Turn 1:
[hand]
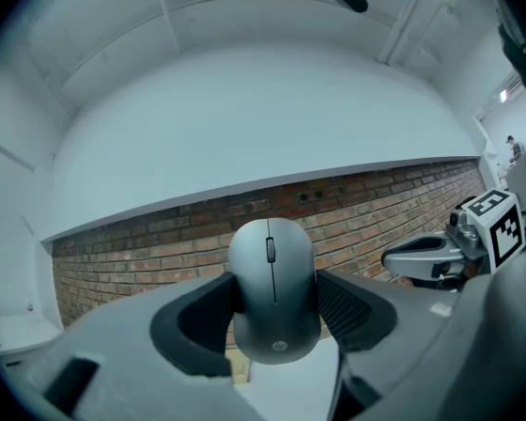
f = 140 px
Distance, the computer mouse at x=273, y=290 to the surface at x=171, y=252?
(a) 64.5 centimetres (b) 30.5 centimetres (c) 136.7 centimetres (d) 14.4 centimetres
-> a
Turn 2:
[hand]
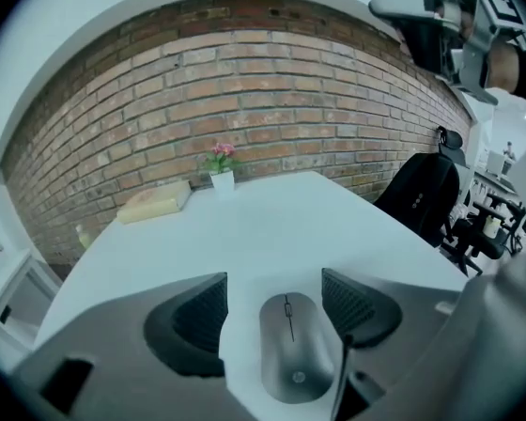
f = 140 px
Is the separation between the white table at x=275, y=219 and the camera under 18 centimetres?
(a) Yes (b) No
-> b
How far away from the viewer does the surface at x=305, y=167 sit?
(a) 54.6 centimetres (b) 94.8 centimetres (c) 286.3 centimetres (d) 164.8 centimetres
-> a
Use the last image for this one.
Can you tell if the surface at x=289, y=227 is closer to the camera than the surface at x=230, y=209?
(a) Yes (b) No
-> a
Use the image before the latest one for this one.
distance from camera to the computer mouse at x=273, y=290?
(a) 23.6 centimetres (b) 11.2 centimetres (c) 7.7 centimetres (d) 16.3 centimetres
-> c
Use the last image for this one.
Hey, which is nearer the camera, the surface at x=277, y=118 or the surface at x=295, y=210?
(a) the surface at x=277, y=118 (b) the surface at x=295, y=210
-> b
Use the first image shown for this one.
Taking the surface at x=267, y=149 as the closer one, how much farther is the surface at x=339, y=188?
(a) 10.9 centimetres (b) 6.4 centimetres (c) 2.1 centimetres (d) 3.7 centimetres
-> a
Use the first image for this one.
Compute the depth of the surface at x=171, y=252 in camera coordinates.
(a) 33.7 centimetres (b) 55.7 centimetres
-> b
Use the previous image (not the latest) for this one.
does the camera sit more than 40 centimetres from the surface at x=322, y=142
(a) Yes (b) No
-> a
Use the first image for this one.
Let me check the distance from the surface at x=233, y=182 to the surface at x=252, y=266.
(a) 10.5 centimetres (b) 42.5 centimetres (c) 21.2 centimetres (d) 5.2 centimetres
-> b
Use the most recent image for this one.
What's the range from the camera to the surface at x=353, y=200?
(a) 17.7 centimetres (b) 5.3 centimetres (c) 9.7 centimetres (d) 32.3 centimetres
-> d
